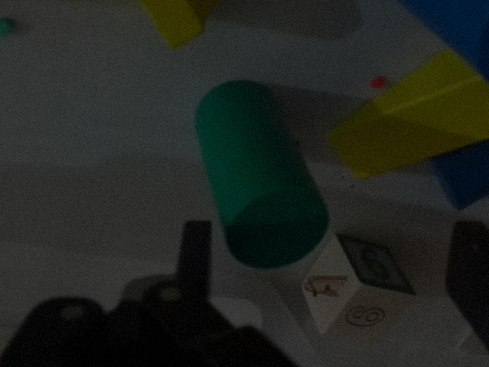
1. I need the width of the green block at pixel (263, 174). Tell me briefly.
2.7 centimetres, roughly.
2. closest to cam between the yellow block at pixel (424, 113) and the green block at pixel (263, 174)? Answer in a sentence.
That's the green block.
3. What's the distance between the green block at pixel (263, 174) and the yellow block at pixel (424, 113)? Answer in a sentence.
It comes to 7.7 centimetres.
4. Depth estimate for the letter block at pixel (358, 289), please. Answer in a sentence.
I'd say 22.6 centimetres.
